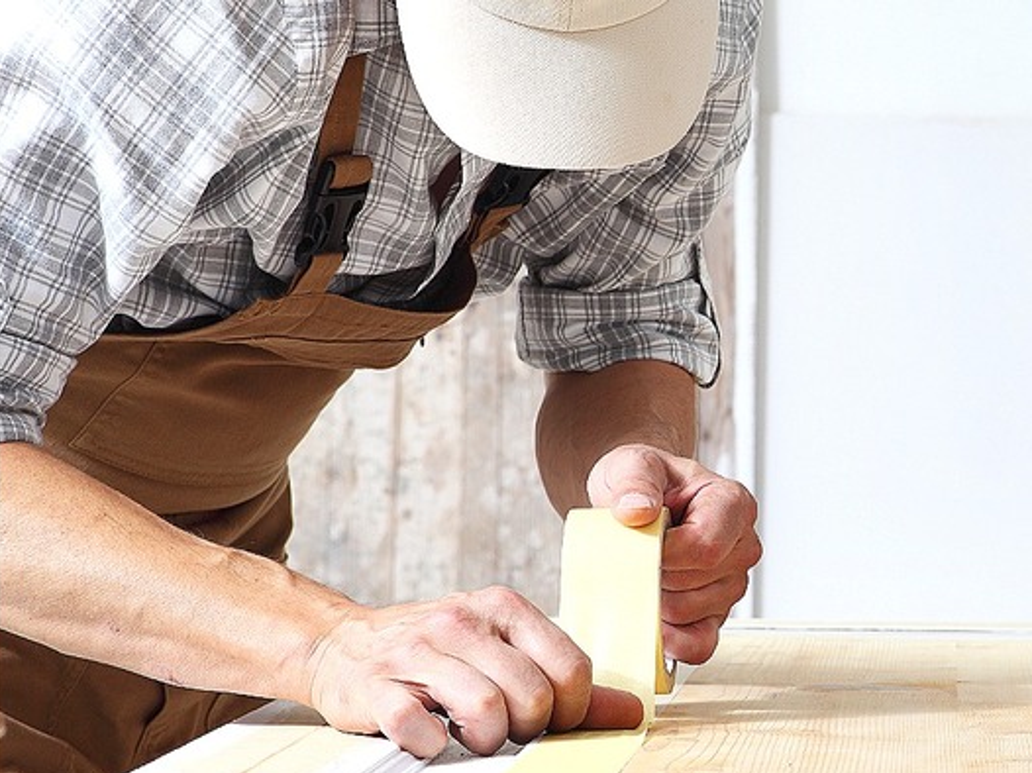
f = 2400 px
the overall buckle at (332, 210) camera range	1256 mm
